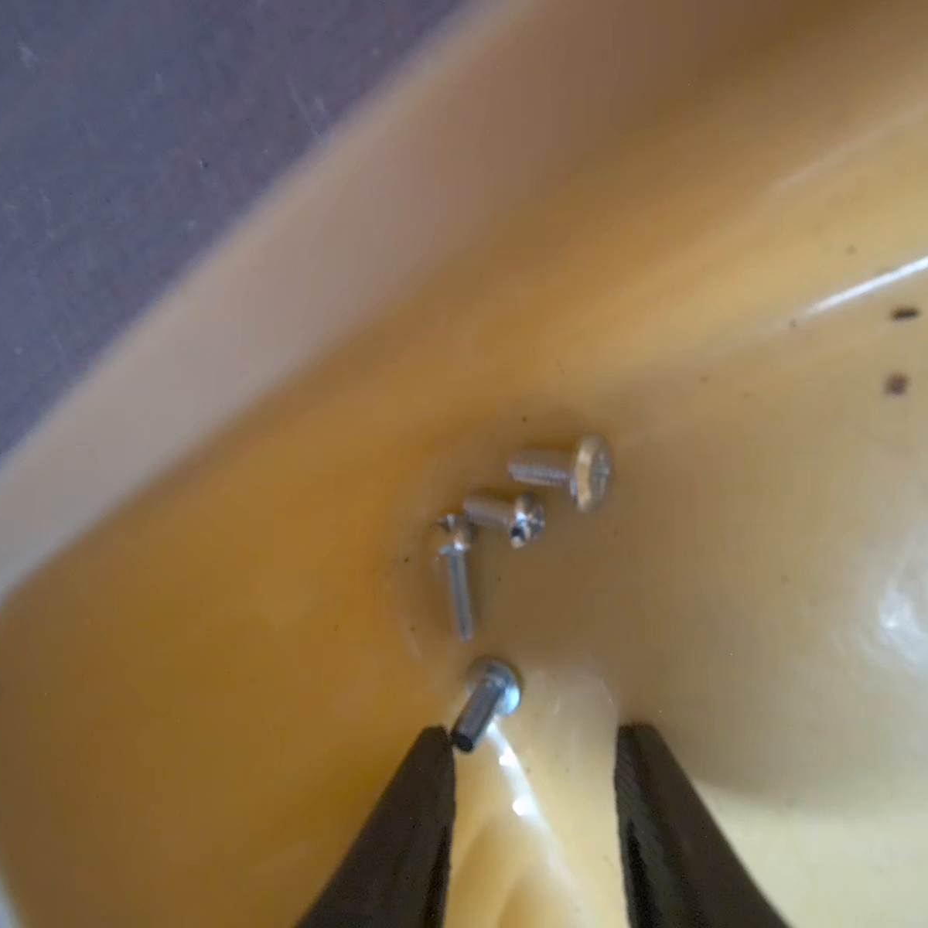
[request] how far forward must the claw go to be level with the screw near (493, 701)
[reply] approximately 7 mm
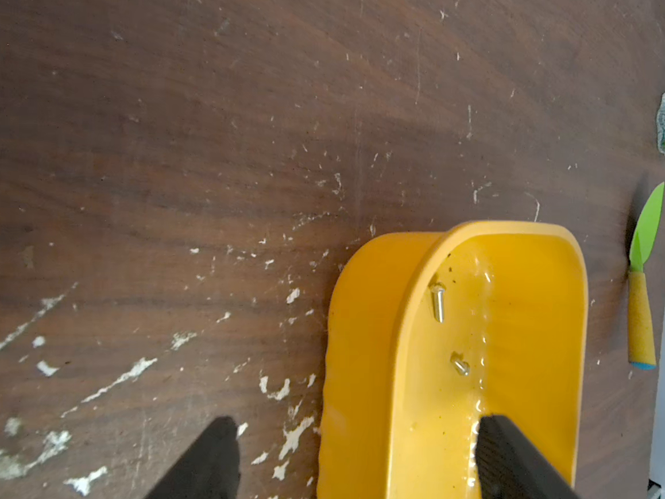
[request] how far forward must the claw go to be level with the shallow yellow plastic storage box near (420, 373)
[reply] approximately 112 mm
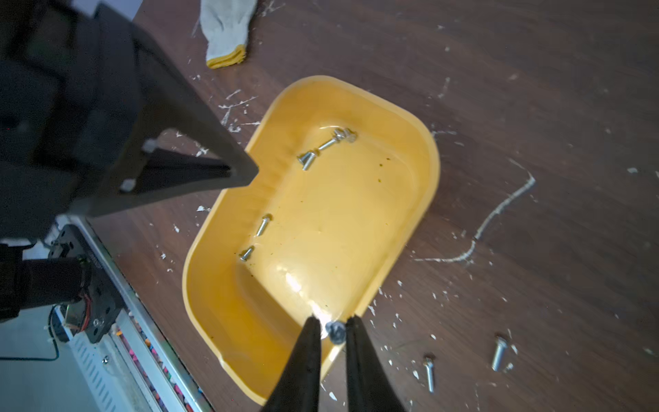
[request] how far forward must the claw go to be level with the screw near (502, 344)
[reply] approximately 59 mm
